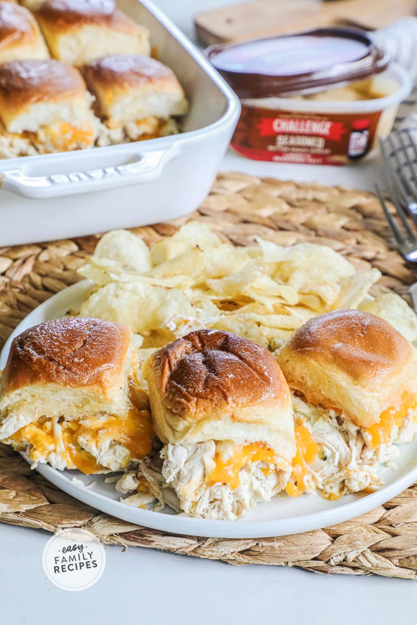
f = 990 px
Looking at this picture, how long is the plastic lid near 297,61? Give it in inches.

5.3

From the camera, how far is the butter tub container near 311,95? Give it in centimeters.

77.8

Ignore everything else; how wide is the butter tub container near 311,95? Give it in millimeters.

133

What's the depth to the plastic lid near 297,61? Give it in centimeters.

78.4

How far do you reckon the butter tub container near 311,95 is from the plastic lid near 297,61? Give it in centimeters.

3.1

